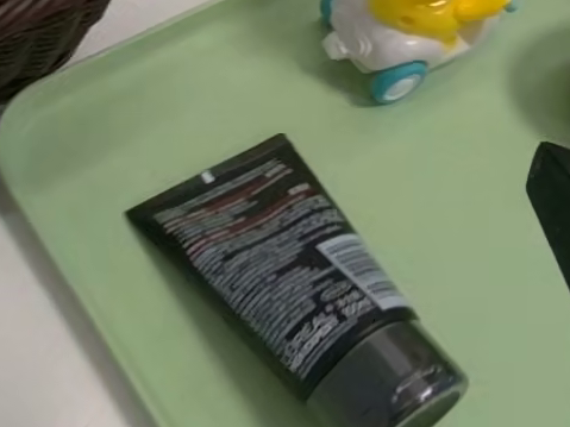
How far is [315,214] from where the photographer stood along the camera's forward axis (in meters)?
0.294

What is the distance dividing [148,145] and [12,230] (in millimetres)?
67

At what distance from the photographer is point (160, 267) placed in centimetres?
29.9

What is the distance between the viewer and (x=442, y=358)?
26.2 centimetres

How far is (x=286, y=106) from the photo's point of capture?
343mm

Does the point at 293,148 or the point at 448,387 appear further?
the point at 293,148

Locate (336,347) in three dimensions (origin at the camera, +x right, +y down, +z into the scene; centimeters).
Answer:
(1.5, 4.3, 25.4)

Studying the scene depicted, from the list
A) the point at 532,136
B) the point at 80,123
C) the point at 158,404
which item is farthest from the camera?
the point at 532,136

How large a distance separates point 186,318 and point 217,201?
0.048 meters

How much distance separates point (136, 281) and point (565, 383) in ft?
0.553

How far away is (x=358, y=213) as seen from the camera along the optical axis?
0.327m

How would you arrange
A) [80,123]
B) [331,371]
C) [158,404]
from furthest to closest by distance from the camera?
[80,123] > [158,404] > [331,371]

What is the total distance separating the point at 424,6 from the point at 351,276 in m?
0.123

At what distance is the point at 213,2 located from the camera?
0.350 m

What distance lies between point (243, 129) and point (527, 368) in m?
0.148

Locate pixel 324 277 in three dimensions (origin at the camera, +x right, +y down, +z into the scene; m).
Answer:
(0.012, 0.022, 0.269)

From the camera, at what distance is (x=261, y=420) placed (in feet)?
0.921

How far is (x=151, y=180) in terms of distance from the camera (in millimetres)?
315

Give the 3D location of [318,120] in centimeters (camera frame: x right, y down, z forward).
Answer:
(1.4, -4.1, 34.3)

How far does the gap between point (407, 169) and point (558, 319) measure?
0.085 metres

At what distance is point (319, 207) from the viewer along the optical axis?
298 mm

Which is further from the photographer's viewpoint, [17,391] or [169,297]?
[169,297]

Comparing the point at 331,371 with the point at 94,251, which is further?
the point at 94,251
